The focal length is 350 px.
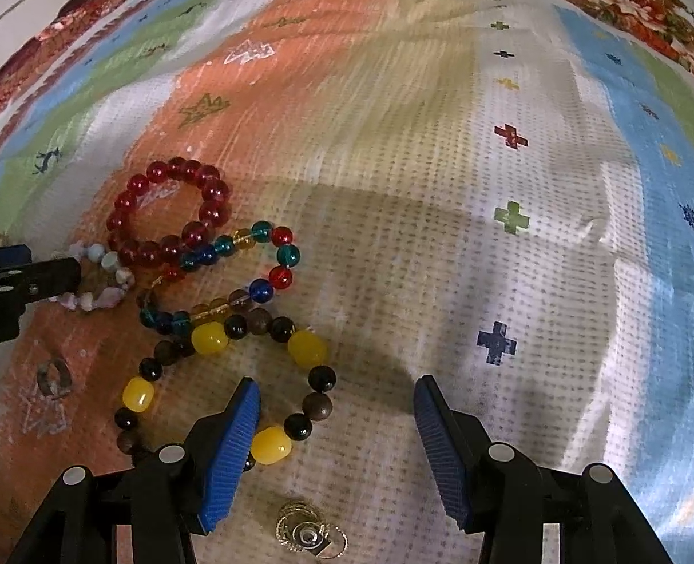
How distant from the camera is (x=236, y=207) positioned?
0.520 ft

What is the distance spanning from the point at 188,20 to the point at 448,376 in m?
0.427

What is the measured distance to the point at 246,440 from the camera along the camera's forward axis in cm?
9.8

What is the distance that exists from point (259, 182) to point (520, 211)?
0.405 feet

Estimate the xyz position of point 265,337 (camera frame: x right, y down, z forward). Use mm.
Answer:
(-31, 21, 131)

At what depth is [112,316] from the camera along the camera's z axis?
13.9 cm

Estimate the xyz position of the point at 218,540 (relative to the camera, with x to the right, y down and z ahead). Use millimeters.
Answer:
(-47, 93, 96)

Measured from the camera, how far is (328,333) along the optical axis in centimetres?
12.9

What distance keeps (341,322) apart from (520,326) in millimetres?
69

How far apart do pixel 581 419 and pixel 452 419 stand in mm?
64

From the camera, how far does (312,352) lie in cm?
12.1

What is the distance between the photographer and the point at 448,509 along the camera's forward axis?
0.071 metres

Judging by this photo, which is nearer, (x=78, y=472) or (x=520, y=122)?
(x=78, y=472)

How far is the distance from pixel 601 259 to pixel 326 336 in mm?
128

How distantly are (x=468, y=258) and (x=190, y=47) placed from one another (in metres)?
0.309

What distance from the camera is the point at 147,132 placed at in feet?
0.640

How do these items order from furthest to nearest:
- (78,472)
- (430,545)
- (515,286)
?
(515,286)
(430,545)
(78,472)

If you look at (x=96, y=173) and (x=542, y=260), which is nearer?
(x=542, y=260)

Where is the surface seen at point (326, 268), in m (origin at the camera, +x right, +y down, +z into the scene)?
(-0.008, -0.005, 0.140)

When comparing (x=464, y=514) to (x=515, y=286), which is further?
(x=515, y=286)

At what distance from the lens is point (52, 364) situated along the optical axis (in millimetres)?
127

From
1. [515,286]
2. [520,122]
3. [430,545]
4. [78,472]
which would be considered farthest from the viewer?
[520,122]

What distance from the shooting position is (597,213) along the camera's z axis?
5.53 inches
